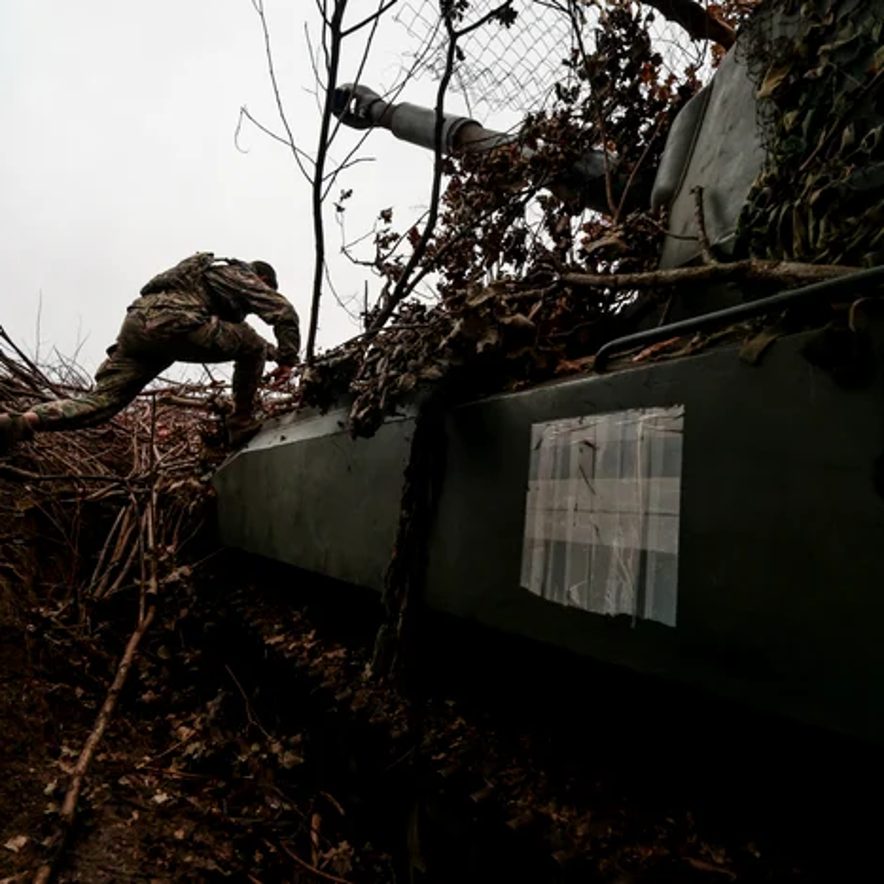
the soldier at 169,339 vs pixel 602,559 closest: pixel 602,559
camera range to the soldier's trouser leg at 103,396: 11.7ft
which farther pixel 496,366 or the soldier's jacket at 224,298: the soldier's jacket at 224,298
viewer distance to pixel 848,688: 3.7ft
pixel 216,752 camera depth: 8.6ft
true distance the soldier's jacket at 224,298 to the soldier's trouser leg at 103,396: 2.4ft
